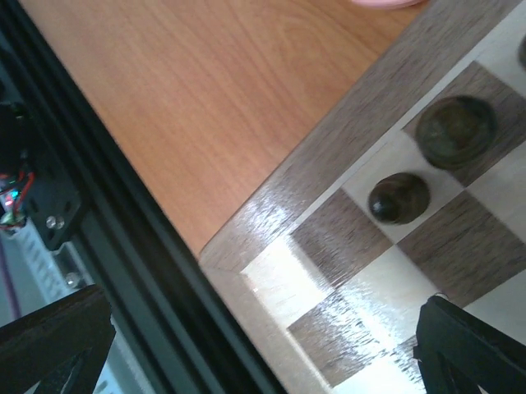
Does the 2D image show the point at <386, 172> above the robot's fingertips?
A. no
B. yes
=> B. yes
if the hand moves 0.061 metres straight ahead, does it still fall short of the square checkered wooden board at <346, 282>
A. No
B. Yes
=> A. No
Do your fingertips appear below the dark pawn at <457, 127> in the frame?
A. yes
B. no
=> A. yes
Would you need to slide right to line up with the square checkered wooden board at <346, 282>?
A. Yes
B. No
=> A. Yes
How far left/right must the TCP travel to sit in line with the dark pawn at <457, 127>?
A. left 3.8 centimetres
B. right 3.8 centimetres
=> B. right 3.8 centimetres
